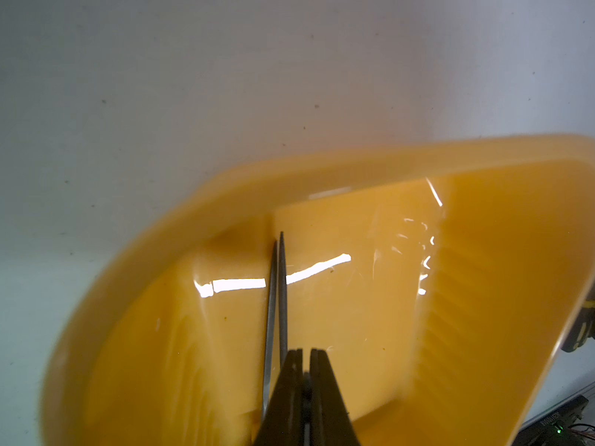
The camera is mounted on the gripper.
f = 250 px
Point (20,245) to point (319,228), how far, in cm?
~11.0 centimeters.
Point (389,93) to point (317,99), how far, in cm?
~3.5 centimeters.
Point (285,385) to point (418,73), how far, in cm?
~12.7 centimeters.
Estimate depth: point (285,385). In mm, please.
~75 millimeters.
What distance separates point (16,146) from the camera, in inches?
~3.2 inches.
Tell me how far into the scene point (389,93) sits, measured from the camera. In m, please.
~0.109 meters.
